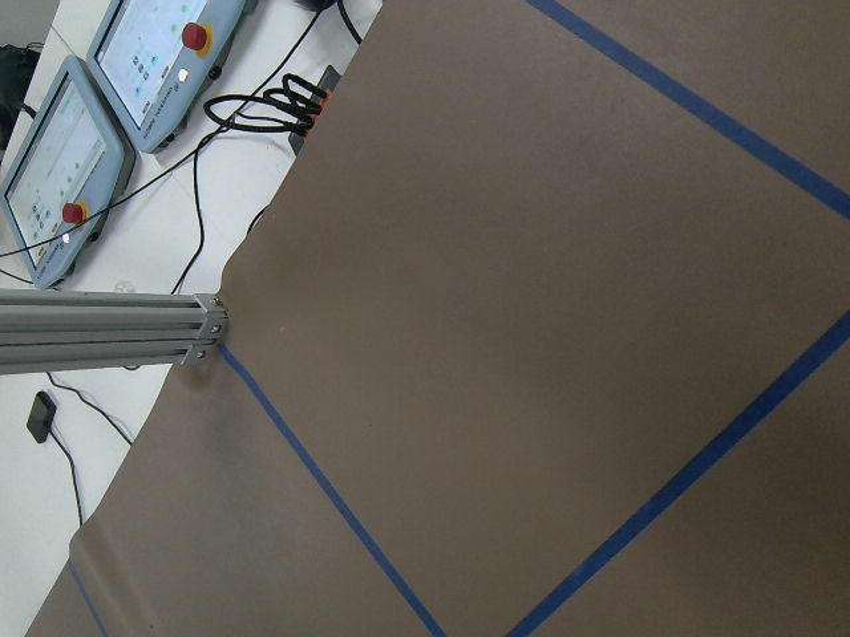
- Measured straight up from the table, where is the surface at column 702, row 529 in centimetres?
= 0.0
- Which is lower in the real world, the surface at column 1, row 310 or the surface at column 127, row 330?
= surface at column 127, row 330
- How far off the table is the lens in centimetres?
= 39.7
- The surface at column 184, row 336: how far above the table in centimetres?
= 3.9
